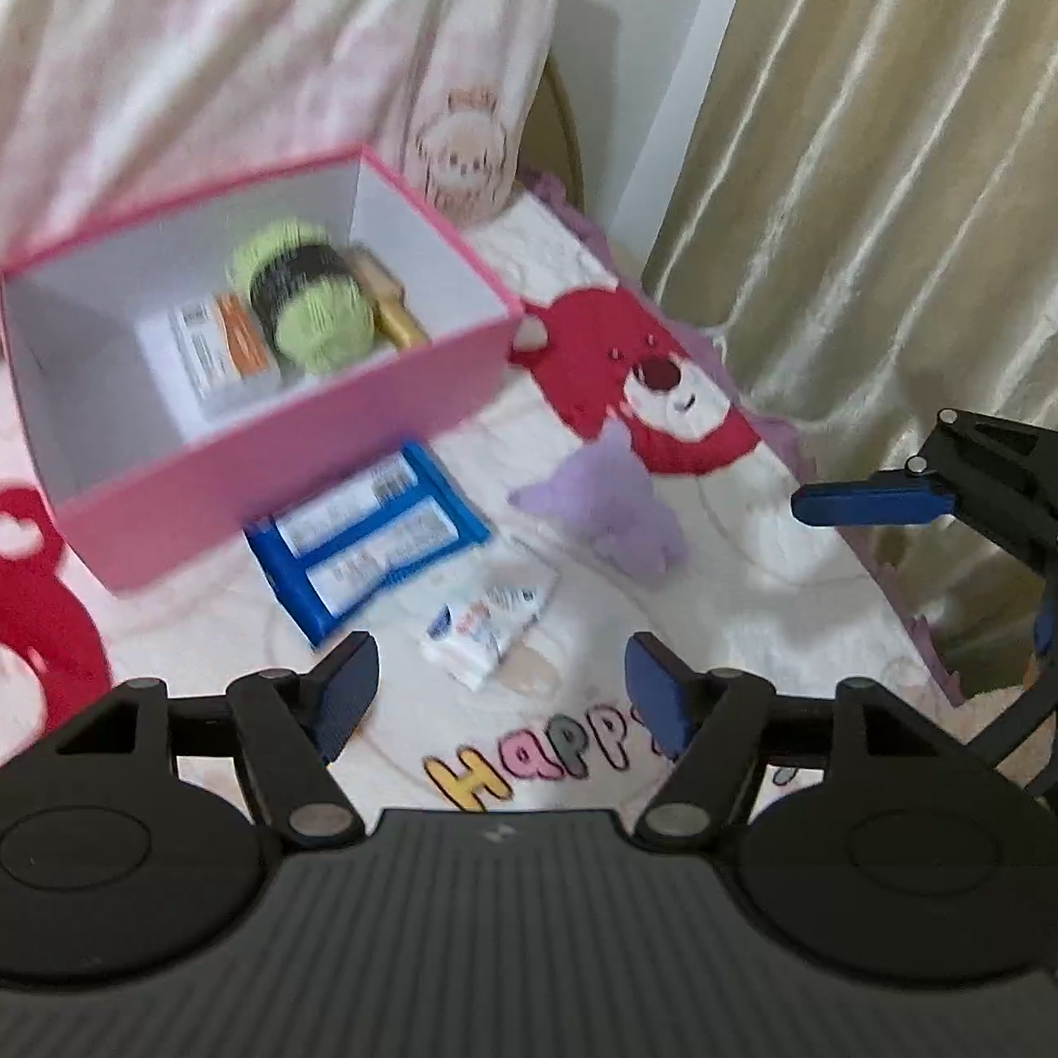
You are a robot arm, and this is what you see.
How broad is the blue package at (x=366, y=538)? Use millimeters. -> About 71 millimeters, judging by the image.
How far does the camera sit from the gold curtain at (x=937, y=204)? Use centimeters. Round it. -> I'd say 49 centimeters.
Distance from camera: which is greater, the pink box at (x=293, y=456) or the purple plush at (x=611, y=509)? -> The purple plush sits farther back.
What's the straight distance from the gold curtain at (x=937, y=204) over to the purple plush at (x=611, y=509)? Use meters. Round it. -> Somewhere around 0.55 meters.
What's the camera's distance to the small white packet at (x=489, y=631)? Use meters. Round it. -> 0.34 meters from the camera.
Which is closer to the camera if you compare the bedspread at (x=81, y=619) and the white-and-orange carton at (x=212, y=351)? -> The bedspread.
